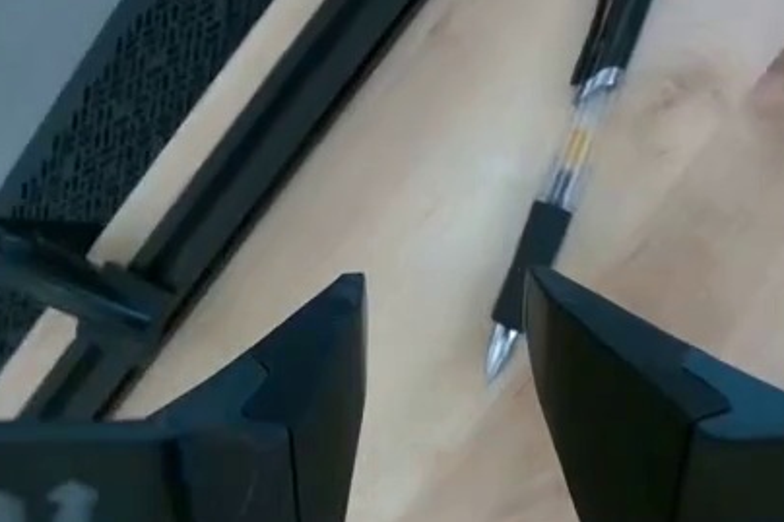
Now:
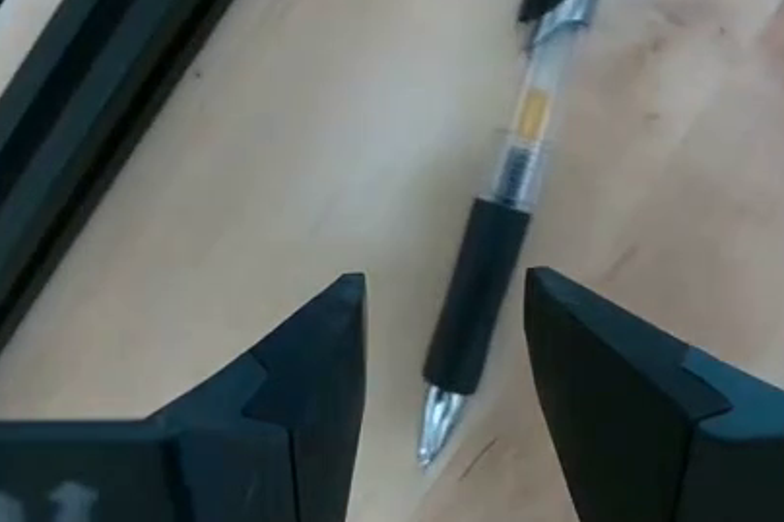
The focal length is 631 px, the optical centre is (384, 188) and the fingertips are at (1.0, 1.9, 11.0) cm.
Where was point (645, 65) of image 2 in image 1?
[658, 116]
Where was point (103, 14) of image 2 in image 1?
[299, 75]
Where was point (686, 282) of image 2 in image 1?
[682, 270]
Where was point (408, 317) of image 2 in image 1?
[484, 278]
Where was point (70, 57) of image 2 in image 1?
[276, 102]
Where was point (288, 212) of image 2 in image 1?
[407, 204]
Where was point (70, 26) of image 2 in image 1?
[276, 85]
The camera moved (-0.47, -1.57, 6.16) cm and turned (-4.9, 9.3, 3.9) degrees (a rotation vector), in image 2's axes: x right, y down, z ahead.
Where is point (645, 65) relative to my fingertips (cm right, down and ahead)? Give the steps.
Same point in image 1: (658, 116)
Lens distortion: small
Without the rotation = (658, 116) rotated by (4.9, -9.3, -3.9) degrees = (539, 52)
Disparity in x = 539 - 645 = -106 px
Pixels from centre = 539 - 384 = 155 px
Depth = (focal length * move right - pixels from centre * move ahead) / disparity = (631 * (-0.47) - 155 * 6.16) / (-106) = (-296.57 - 954.8) / (-106) = -1251.37 / (-106) = 11.8 cm
Right of the camera = (x - centre x) * depth / focal length = (645 - 384) * 11.8 / 631 = 4.9 cm
Down from the camera = (y - centre y) * depth / focal length = (65 - 188) * 11.8 / 631 = -2.3 cm
Offset = (right, down, depth) - fingertips = (4.9, -2.3, 11.8) - (1.0, 1.9, 11.0) = (3.9, -4.2, 0.8) cm
Is that point where the fingertips would close? no
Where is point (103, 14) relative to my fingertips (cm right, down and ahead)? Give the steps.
Same point in image 1: (299, 75)
Lens distortion: small
Without the rotation = (299, 75) rotated by (4.9, -9.3, -3.9) degrees = (179, 23)
Disparity in x = 179 - 103 = 76 px
Pixels from centre = 179 - 384 = -205 px
Depth = (focal length * move right - pixels from centre * move ahead) / disparity = (631 * (-0.47) - (-205) * 6.16) / 76 = (-296.57 - (-1262.8)) / 76 = 966.23 / 76 = 12.7 cm
Right of the camera = (x - centre x) * depth / focal length = (103 - 384) * 12.7 / 631 = -5.7 cm
Down from the camera = (y - centre y) * depth / focal length = (14 - 188) * 12.7 / 631 = -3.5 cm
Offset = (right, down, depth) - fingertips = (-5.7, -3.5, 12.7) - (1.0, 1.9, 11.0) = (-6.7, -5.4, 1.7) cm
Is that point where the fingertips would close? no
